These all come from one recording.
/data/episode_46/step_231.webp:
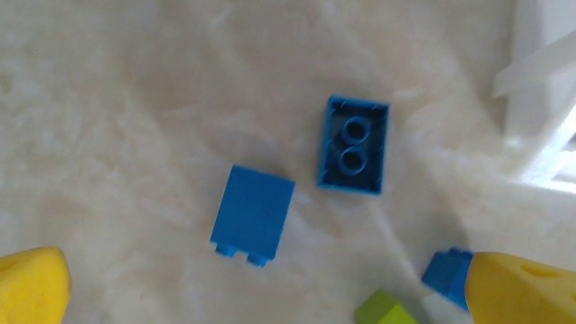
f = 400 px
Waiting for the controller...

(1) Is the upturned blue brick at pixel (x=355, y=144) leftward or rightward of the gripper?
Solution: Right
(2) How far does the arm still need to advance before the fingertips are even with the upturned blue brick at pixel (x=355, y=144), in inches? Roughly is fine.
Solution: 5 in
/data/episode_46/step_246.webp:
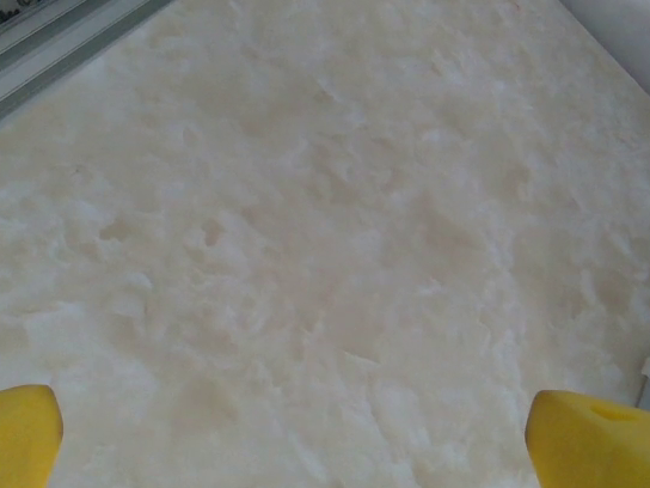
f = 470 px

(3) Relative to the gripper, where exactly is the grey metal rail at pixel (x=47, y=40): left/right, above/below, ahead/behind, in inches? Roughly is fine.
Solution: 5 in left, 2 in up and 8 in forward
